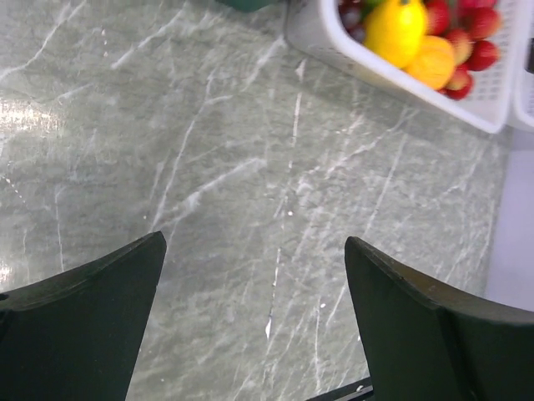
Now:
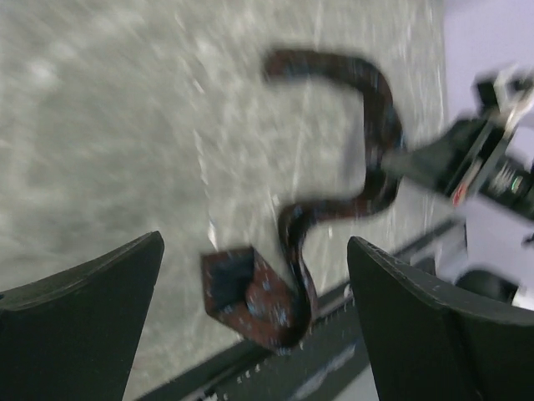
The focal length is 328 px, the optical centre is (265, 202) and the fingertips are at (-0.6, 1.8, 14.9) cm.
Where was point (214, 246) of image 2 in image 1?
[266, 336]
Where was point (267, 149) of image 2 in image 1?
[326, 264]
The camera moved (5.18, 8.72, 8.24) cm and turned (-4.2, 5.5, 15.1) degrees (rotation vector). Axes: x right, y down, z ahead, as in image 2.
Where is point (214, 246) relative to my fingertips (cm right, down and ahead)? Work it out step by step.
In image 1: (266, 336)
Lens distortion: small
Corrected for the turn = (266, 336) rotated by (4.2, -5.5, -15.1) degrees = (266, 308)
Disparity in y = 308 - 246 = 62 px
Pixels from centre = 308 - 202 = 106 px
Depth = (focal length * move down - pixels from centre * move ahead) / disparity = (328 * 8.72 - 106 * 8.24) / 62 = (2860.16 - 873.44) / 62 = 1986.72 / 62 = 32.0 cm
Right of the camera = (x - centre x) * depth / focal length = (214 - 265) * 32.0 / 328 = -5.0 cm
Down from the camera = (y - centre y) * depth / focal length = (246 - 202) * 32.0 / 328 = 4.3 cm
From the fingertips = (right, down, depth) - fingertips = (-5.0, 4.3, 32.0) - (-0.6, 1.8, 14.9) = (-4.4, 2.5, 17.1) cm
Between the fingers? no
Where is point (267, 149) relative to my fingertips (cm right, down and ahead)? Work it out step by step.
In image 1: (326, 264)
Lens distortion: small
Corrected for the turn = (326, 264) rotated by (4.2, -5.5, -15.1) degrees = (304, 225)
Disparity in y = 225 - 149 = 76 px
Pixels from centre = 225 - 202 = 23 px
Depth = (focal length * move down - pixels from centre * move ahead) / disparity = (328 * 8.72 - 23 * 8.24) / 76 = (2860.16 - 189.52) / 76 = 2670.64 / 76 = 35.1 cm
Right of the camera = (x - centre x) * depth / focal length = (267 - 265) * 35.1 / 328 = 0.2 cm
Down from the camera = (y - centre y) * depth / focal length = (149 - 202) * 35.1 / 328 = -5.7 cm
From the fingertips = (right, down, depth) - fingertips = (0.2, -5.7, 35.1) - (-0.6, 1.8, 14.9) = (0.8, -7.5, 20.2) cm
Between the fingers? no
